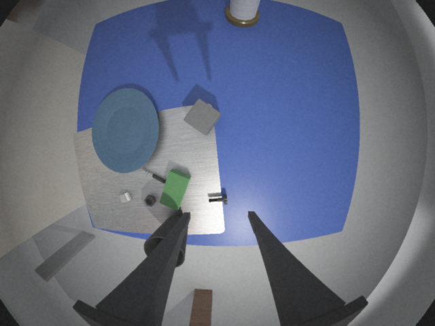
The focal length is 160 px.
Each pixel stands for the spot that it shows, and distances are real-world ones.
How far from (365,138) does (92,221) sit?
222.6 cm

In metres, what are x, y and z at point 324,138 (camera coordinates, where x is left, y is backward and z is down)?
(-0.279, -0.345, -0.062)

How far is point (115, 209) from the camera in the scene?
0.387 metres

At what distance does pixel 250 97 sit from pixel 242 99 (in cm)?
1.7

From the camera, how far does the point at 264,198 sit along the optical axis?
372mm

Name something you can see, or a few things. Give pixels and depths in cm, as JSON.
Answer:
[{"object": "plate", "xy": [125, 130], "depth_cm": 34.6}, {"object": "block", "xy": [175, 189], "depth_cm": 34.4}, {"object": "bolt", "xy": [219, 200], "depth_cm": 35.6}, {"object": "plug", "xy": [155, 176], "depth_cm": 35.8}, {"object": "nut", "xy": [148, 201], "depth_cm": 37.4}, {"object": "cube", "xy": [202, 116], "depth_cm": 29.2}]

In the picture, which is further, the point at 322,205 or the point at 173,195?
the point at 322,205

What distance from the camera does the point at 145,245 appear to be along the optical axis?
0.278 metres

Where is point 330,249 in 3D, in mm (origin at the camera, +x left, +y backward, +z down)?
(-1400, -1417, 1072)

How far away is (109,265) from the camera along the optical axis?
5.024 feet

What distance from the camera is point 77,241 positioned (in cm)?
121.2

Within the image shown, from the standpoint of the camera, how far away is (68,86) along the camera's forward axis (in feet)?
1.386

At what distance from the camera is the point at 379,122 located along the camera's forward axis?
1.148 m

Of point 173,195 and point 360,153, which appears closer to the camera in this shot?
point 173,195

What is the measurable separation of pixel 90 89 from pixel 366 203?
2.517 metres

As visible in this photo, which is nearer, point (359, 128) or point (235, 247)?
point (359, 128)

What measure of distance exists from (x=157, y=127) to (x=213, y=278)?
181.7 centimetres

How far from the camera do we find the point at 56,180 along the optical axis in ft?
1.359
